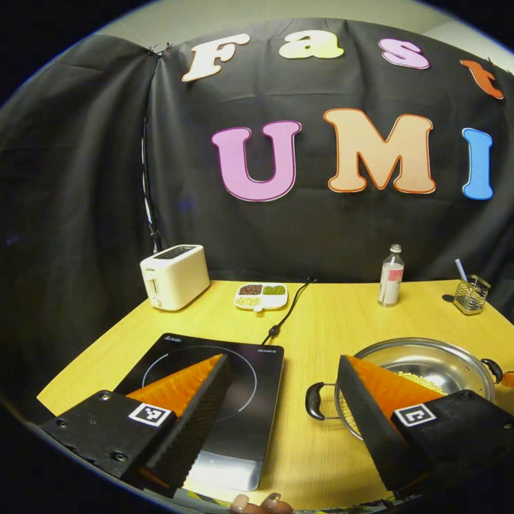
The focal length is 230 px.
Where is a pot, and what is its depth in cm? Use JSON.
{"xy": [422, 363], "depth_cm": 31.7}
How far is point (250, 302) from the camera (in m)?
0.620
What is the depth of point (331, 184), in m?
0.641
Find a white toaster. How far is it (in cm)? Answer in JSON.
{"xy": [174, 276], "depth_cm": 58.0}
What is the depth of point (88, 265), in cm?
55.0
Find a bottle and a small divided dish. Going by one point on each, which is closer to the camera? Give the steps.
Bottle: pixel (391, 275), depth ≈ 57.1 cm
Small divided dish: pixel (260, 296), depth ≈ 65.0 cm
Depths: 57.1 < 65.0
Closer: bottle
